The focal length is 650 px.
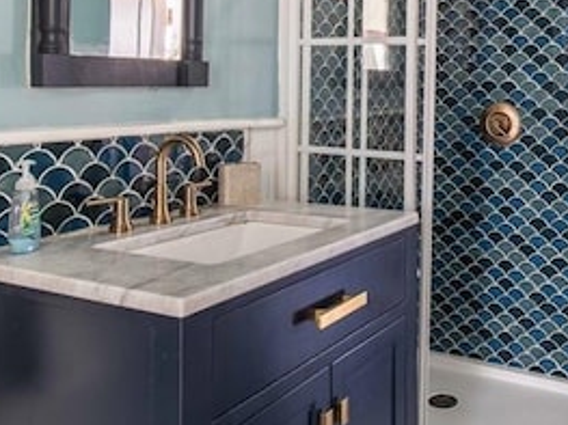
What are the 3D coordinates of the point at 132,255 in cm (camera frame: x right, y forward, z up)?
(-26, 129, -7)

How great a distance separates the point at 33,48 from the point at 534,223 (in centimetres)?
188

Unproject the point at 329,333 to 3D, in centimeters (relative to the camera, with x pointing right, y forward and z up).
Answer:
(10, 133, -23)

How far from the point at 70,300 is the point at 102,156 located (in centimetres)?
48

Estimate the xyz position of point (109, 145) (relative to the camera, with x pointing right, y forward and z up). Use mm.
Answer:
(-376, 1568, 159)

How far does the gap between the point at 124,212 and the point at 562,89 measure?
5.49ft

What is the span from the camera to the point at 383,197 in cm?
194

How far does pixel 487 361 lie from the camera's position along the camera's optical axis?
2713 mm

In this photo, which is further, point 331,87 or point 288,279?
point 331,87

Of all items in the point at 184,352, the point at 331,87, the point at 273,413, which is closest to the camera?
the point at 184,352

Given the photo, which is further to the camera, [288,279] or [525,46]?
[525,46]

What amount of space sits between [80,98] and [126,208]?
26 centimetres

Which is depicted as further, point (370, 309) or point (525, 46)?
point (525, 46)

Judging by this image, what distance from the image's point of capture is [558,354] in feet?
8.34

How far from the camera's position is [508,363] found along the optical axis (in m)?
2.66

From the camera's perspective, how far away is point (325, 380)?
1.33 metres

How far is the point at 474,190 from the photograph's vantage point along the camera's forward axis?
8.57ft

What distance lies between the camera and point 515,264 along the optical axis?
2.58 m

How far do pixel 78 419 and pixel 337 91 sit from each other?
1.17 m

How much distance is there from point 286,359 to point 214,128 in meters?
0.77

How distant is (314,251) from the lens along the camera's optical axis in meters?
1.26

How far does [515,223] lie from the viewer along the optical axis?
2542 millimetres

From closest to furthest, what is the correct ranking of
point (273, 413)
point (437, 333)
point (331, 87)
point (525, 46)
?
point (273, 413)
point (331, 87)
point (525, 46)
point (437, 333)
